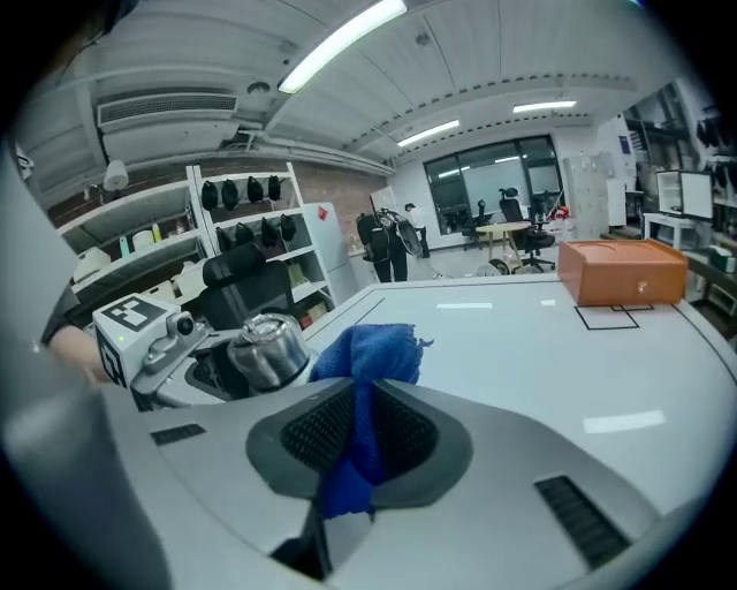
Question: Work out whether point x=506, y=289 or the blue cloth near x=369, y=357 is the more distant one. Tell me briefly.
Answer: Point x=506, y=289 is the farther one.

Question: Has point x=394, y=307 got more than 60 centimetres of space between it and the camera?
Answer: no

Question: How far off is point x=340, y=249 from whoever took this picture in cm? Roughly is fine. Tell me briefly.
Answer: I'd estimate 220 centimetres.

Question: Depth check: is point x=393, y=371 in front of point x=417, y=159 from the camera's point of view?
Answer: yes

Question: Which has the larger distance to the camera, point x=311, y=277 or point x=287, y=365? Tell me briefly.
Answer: Point x=311, y=277 is the farther one.

